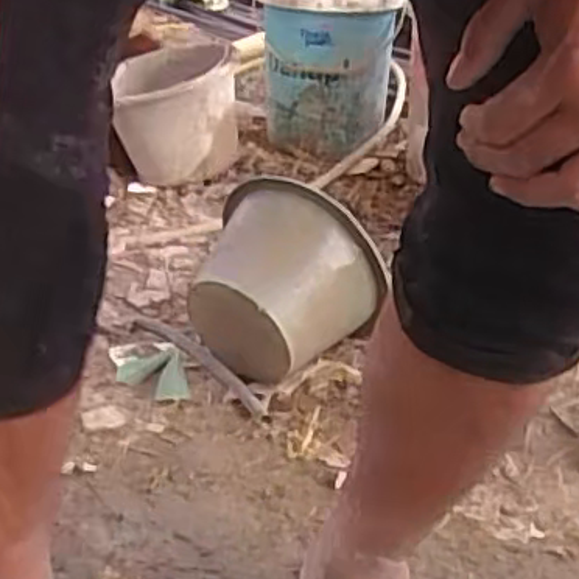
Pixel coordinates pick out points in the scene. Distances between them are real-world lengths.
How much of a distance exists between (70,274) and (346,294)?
656mm

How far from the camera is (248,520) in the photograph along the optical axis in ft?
2.972

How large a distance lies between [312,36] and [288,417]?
96.4 centimetres

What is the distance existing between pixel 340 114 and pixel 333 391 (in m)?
0.833

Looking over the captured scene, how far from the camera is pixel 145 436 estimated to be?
1.037 meters

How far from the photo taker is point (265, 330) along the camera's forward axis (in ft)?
3.432

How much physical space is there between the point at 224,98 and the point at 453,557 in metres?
1.006

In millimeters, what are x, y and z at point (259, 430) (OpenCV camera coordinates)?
(-35, 163, 1041)

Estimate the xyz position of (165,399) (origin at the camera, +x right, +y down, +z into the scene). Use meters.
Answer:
(-0.151, 0.133, 1.099)

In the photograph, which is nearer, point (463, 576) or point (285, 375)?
point (463, 576)

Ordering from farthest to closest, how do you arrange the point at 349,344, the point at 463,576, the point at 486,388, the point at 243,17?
1. the point at 243,17
2. the point at 349,344
3. the point at 463,576
4. the point at 486,388

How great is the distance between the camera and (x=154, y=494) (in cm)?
93.6

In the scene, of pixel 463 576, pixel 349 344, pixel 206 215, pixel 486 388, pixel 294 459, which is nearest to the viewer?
pixel 486 388

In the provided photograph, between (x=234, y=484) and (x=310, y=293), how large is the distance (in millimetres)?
250

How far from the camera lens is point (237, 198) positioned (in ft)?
3.871

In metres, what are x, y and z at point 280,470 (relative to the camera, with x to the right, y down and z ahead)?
(-0.009, 0.195, 0.973)

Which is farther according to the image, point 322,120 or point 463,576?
point 322,120

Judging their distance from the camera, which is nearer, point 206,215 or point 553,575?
point 553,575

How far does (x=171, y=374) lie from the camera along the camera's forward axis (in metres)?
1.145

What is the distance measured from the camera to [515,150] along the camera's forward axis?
17.39 inches

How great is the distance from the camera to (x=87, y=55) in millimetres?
434

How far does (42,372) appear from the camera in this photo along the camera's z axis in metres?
0.494

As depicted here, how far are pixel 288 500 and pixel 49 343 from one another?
1.624ft
